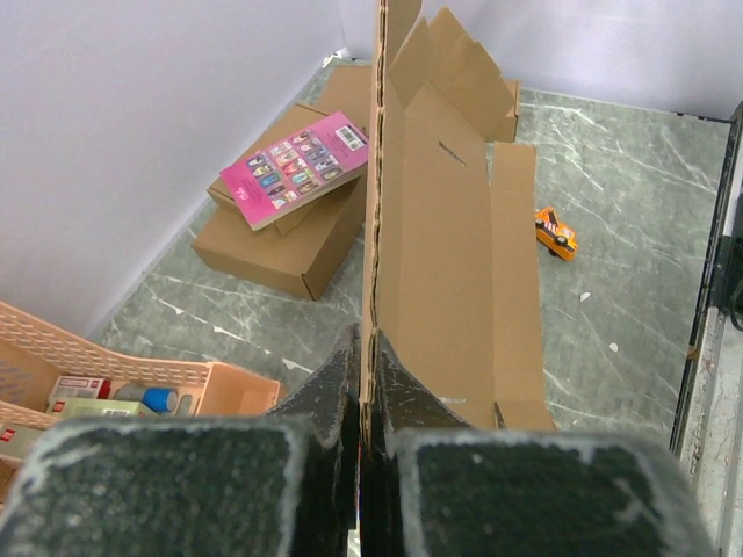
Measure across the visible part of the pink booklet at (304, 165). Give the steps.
Physical size: about 19.5 cm
Edge pixels: (236, 202), (362, 135)
Size in the image = sqrt((362 - 236)^2 + (202 - 135)^2) = 143 px
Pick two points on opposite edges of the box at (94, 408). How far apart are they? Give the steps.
Physical size: about 11.9 cm
Edge pixels: (48, 408), (149, 408)
Size in the image = 149 - 48 = 101 px
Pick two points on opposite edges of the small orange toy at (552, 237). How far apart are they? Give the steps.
Physical size: about 3.8 cm
Edge pixels: (544, 245), (566, 225)
Size in the image = sqrt((566 - 544)^2 + (245 - 225)^2) = 30 px
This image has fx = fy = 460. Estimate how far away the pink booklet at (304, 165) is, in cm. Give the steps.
Distance = focal length * physical size / size in the image = 460 * 19.5 / 143 = 62.7 cm
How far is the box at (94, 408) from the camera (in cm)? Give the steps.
Distance = focal length * physical size / size in the image = 460 * 11.9 / 101 = 54.2 cm
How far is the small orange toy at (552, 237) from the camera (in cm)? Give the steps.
Distance = focal length * physical size / size in the image = 460 * 3.8 / 30 = 58.3 cm
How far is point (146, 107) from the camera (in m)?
0.626
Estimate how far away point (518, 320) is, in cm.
48.7
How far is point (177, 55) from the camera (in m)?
0.635
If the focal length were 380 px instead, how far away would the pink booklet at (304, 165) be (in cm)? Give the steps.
Distance = focal length * physical size / size in the image = 380 * 19.5 / 143 = 51.8 cm
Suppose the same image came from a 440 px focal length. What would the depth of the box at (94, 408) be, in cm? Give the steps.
Distance = focal length * physical size / size in the image = 440 * 11.9 / 101 = 51.8 cm
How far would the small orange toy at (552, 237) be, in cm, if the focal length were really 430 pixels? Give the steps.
Distance = focal length * physical size / size in the image = 430 * 3.8 / 30 = 54.5 cm
